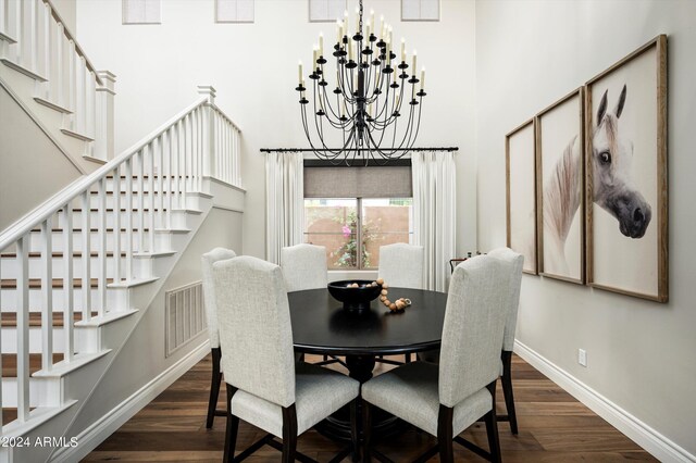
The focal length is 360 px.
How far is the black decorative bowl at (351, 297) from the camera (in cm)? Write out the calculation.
Endpoints: (326, 288), (382, 288)
True span ≈ 32.2 cm
Span in pixels = 382 - 326 = 56 px
Depth = focal length * true span / span in pixels = 360 * 32.2 / 56 = 207.0 cm
